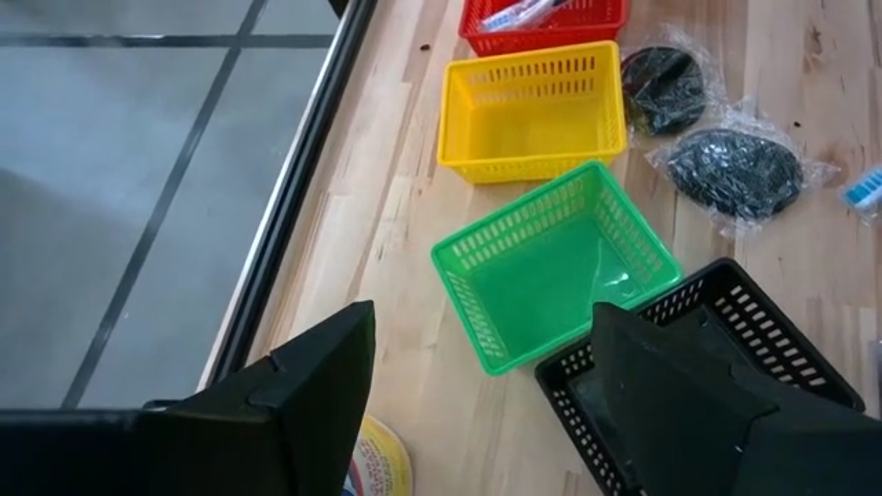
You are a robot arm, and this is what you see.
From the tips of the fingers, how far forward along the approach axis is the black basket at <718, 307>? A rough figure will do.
About 20 centimetres.
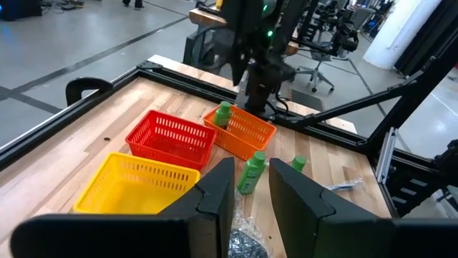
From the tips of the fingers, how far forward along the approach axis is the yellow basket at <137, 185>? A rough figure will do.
About 25 centimetres.
